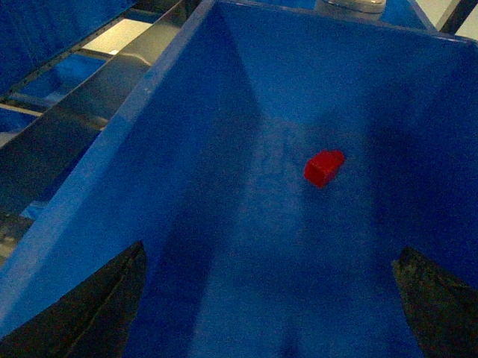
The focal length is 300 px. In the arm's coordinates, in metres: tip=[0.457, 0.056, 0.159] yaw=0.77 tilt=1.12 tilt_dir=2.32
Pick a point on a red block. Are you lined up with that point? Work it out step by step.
Red block: at (323, 166)
Spot straight below the gripper: (240, 338)
Error right in the image ~ 0.106 m
Error up in the image ~ 0.209 m
Image right, in the arm's axes = (cos(yaw), sin(yaw)) = (cos(0.77), sin(0.77)) = (0.718, 0.696)
Image up, in the arm's axes = (-sin(yaw), cos(yaw)) = (-0.696, 0.718)
Move = error right * image right + error up * image up = 0.106 * (0.718, 0.696) + 0.209 * (-0.696, 0.718) = (-0.069, 0.224) m
Goal = tip + move = (0.457, 0.056) + (-0.069, 0.224) = (0.388, 0.280) m
Length of the move = sqrt((-0.069)**2 + 0.224**2) = 0.234 m
Lined up (within 0.02 m)? 0.234 >= 0.02, so no
